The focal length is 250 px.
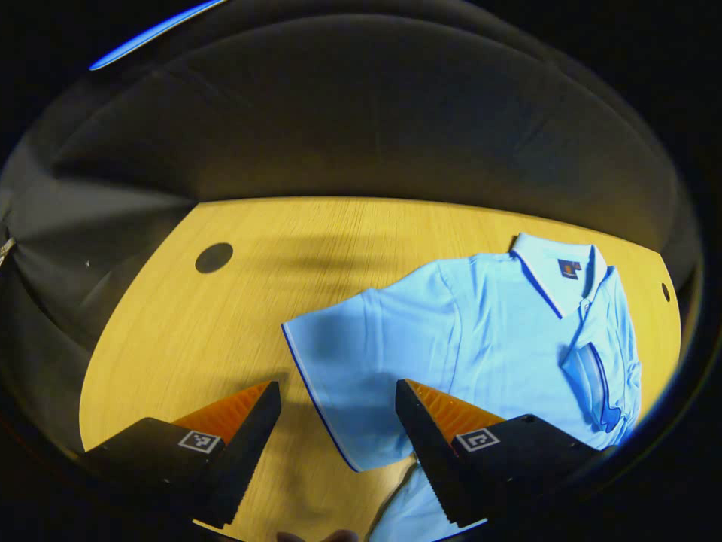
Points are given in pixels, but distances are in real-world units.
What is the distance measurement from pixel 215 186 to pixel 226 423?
1.107ft

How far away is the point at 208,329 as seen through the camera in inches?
7.43

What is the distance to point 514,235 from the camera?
0.872 ft

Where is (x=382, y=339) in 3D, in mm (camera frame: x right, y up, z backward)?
(18, -64, -189)

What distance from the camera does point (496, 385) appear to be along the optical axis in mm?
153

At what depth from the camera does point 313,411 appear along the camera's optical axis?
0.15 meters

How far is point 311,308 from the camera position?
0.694 feet

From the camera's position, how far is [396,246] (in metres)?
0.26

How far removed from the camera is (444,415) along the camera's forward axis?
0.09 m

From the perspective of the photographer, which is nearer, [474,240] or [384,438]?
[384,438]

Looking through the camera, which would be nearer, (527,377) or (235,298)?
(527,377)

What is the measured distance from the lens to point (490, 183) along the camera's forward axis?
24.4 cm

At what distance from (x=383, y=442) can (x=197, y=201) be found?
44.0cm

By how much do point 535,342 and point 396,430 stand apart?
154 millimetres

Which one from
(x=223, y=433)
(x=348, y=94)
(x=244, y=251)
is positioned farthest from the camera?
(x=244, y=251)

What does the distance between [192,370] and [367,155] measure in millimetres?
297

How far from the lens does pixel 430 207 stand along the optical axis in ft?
0.97

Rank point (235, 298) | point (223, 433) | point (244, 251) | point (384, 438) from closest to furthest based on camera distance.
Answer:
point (223, 433) < point (384, 438) < point (235, 298) < point (244, 251)

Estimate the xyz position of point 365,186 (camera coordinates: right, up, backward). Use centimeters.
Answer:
(0.8, 12.1, -28.6)

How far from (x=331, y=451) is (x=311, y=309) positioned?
140 millimetres

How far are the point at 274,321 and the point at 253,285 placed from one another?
0.05 metres

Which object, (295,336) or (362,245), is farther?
(362,245)

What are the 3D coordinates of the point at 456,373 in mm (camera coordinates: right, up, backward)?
(77, -90, -164)
